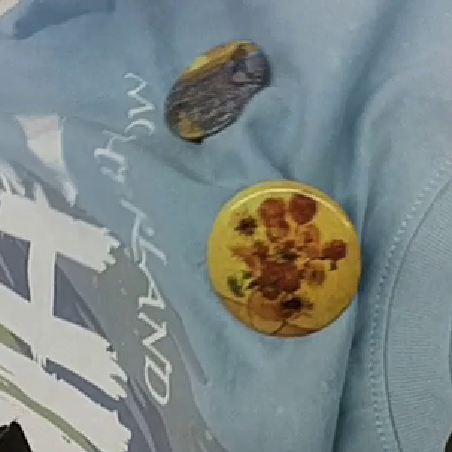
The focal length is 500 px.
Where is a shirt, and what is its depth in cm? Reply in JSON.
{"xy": [419, 54], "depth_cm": 14.7}
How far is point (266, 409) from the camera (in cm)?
15.0
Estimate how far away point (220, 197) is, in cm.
17.4
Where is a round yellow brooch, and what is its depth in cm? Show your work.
Position in the image: (285, 257)
Opposite edges: (284, 181), (284, 336)
Size in pixels = 336 - 181 = 155 px
Real size ≈ 4.5 cm
Distance = focal length * real size / size in pixels = 500 * 4.5 / 155 = 14.5 cm
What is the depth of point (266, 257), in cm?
14.3
